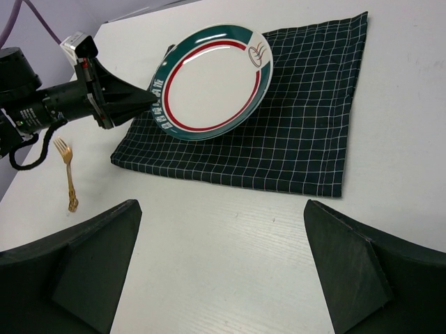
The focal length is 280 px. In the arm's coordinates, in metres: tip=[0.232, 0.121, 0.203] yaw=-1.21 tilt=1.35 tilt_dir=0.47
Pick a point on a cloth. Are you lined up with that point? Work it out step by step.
Cloth: at (306, 118)
Spot straight below the gripper: (302, 258)
Gap right in the image ≈ 0.031 m
Gap up in the image ≈ 0.185 m
Image right, in the arm's axes = (cos(yaw), sin(yaw)) = (cos(-1.21), sin(-1.21)) = (0.353, -0.936)
Image up, in the arm's axes = (-sin(yaw), cos(yaw)) = (0.936, 0.353)
Move = gap right · image right + gap up · image up = 0.031 · (0.353, -0.936) + 0.185 · (0.936, 0.353) = (0.184, 0.036) m
Target = tip + move = (0.232, 0.121) + (0.184, 0.036) = (0.416, 0.157) m
Length of the move = √(0.184² + 0.036²) = 0.187 m
Lined up (within 0.02 m)? 0.187 ≥ 0.02, so no
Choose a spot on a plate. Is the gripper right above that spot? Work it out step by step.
Plate: at (213, 83)
Spot straight below the gripper: (302, 258)
Gap right in the image ≈ -0.088 m
Gap up in the image ≈ 0.249 m
Image right, in the arm's axes = (cos(yaw), sin(yaw)) = (cos(-1.21), sin(-1.21)) = (0.353, -0.936)
Image up, in the arm's axes = (-sin(yaw), cos(yaw)) = (0.936, 0.353)
Move = gap right · image right + gap up · image up = -0.088 · (0.353, -0.936) + 0.249 · (0.936, 0.353) = (0.202, 0.170) m
Target = tip + move = (0.232, 0.121) + (0.202, 0.170) = (0.434, 0.291) m
Length of the move = √(0.202² + 0.170²) = 0.264 m
Lined up (within 0.02 m)? 0.264 ≥ 0.02, so no
